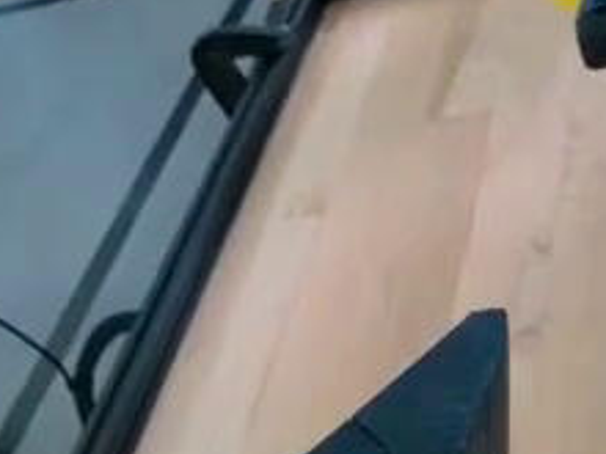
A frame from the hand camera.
In this image, the depth of the spot at 48,169 is roughly 2.54 m.
Relative to the camera, the spot at 89,122 is deeper than the spot at 387,141 by 2.08 m.
The distance separating the spot at 48,174 and the spot at 84,240 is roughly 0.37 m.
Comparing how far the spot at 210,12 and the spot at 378,359 are from the camera, the nearer is the spot at 378,359.
In camera coordinates, the spot at 48,174 has a depth of 2.53 m.
